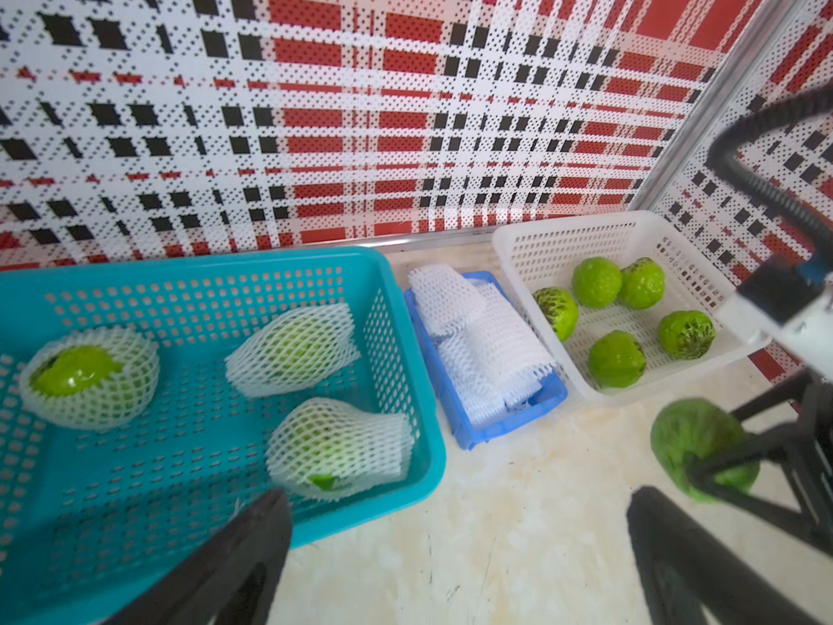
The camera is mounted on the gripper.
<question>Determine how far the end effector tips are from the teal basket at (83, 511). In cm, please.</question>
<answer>Approximately 38.8 centimeters.</answer>
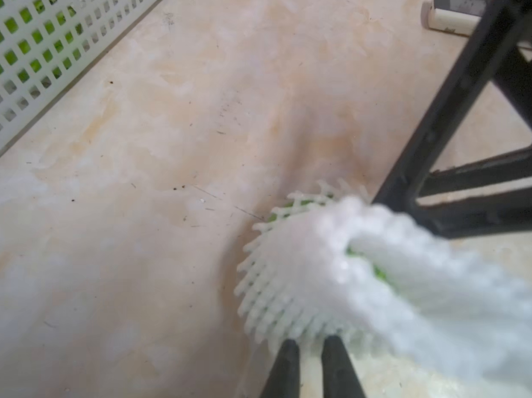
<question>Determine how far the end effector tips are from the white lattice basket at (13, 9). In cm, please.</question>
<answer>Approximately 23.4 centimeters.</answer>
